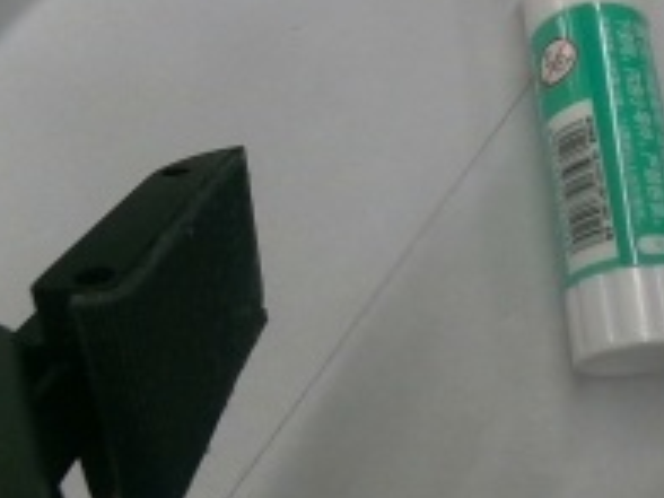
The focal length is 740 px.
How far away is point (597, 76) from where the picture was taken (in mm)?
136

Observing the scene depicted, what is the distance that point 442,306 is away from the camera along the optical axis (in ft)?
0.49

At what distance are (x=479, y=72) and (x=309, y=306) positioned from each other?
67mm

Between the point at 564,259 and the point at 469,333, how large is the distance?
2.5cm

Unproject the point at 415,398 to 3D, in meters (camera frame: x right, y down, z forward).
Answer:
(0.016, 0.029, 0.142)

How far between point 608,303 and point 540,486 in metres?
0.04

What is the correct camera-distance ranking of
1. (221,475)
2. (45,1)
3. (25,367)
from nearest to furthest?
1. (25,367)
2. (221,475)
3. (45,1)

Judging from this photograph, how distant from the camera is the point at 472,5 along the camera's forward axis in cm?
17.6

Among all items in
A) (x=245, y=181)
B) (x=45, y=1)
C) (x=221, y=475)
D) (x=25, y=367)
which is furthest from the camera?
(x=45, y=1)

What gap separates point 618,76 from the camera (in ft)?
0.44

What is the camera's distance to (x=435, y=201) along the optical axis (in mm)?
157

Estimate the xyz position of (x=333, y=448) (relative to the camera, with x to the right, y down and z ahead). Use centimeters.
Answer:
(0.1, 3.8, 14.0)

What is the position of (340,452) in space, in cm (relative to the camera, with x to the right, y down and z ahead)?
(0.2, 3.8, 14.0)

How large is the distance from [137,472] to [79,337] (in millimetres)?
17

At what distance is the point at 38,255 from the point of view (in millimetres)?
162

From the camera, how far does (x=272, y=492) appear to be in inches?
5.44

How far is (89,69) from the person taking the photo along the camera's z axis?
17.9 cm

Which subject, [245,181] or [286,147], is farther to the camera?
[286,147]

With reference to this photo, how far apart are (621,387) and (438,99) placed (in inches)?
2.97

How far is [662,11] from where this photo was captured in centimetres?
17.1

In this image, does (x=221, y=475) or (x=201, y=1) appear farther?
(x=201, y=1)

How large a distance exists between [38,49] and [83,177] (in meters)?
0.04

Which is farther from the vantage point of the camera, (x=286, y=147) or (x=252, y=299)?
(x=286, y=147)
